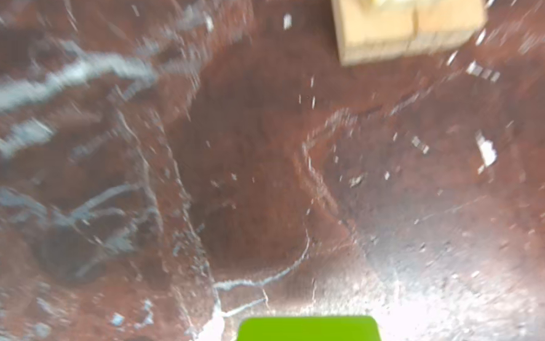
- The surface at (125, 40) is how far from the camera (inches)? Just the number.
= 6.8
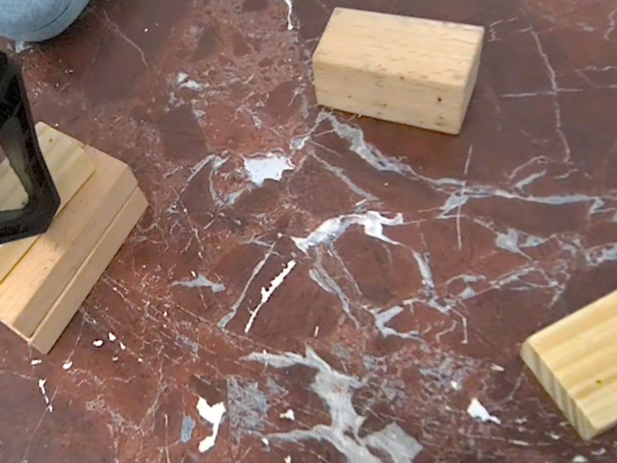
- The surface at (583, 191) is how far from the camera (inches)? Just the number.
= 9.9
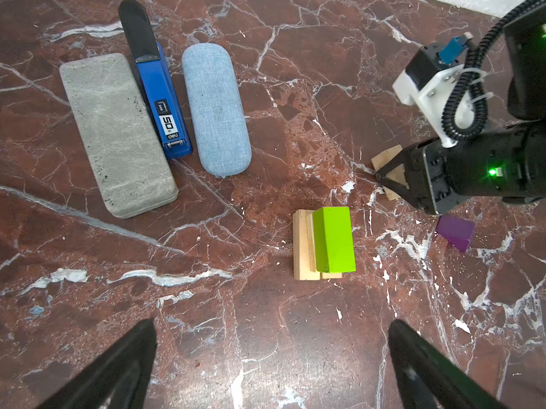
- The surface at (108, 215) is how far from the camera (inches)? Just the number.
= 9.9
